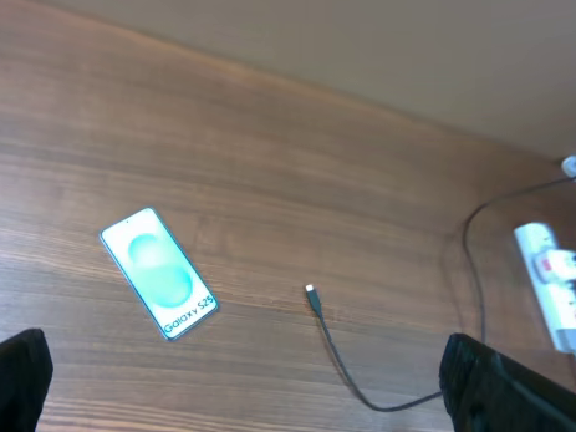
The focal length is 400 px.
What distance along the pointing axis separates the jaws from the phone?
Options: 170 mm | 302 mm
302 mm

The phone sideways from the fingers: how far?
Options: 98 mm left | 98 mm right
98 mm left

